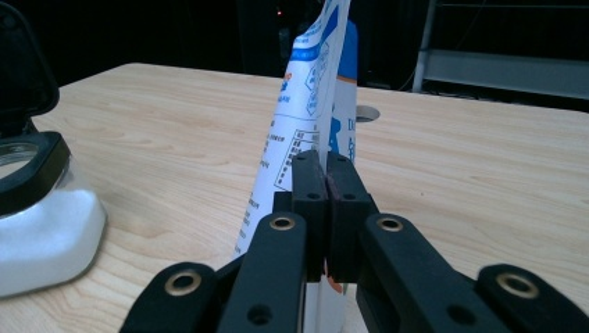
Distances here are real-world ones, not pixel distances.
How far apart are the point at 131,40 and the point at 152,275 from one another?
1.252 metres

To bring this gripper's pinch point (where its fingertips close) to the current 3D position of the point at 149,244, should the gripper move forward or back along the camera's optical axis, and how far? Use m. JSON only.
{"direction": "forward", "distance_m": 0.114}

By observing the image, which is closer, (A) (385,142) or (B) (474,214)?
(B) (474,214)

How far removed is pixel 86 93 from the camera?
1.702ft

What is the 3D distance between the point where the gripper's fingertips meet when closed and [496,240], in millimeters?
165

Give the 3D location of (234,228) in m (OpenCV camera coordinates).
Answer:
(-0.046, 0.048, 0.234)

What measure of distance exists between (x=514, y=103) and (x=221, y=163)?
1.499m

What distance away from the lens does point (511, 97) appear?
4.387ft

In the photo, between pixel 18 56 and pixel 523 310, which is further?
pixel 18 56

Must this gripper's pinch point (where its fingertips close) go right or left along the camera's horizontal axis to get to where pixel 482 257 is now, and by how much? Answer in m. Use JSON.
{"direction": "right", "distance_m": 0.114}

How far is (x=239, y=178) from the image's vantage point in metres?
0.286

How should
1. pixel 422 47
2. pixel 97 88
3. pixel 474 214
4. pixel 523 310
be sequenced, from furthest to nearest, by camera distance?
1. pixel 422 47
2. pixel 97 88
3. pixel 474 214
4. pixel 523 310

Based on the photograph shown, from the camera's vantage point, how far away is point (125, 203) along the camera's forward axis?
0.268 metres

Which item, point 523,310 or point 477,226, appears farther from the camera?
point 477,226

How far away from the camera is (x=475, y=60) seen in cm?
132.7

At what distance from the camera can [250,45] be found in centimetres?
148.3

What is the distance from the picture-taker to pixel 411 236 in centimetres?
6.8

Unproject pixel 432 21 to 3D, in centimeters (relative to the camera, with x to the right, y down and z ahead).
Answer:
(63.1, -66.0, 136.5)

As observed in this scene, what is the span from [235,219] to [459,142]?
0.769 ft

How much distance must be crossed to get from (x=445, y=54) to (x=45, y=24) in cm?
155.0

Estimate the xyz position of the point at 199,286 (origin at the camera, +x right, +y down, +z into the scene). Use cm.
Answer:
(-1.8, 2.2, 5.6)

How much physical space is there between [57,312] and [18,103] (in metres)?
0.145

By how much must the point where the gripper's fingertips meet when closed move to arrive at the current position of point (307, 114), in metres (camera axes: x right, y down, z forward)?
(-0.003, -0.028, 0.011)

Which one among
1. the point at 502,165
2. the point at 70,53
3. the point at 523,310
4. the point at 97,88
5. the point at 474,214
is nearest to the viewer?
the point at 523,310

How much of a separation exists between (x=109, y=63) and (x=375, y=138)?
1.181m

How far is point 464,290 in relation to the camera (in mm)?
52

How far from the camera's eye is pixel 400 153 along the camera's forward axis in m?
0.299
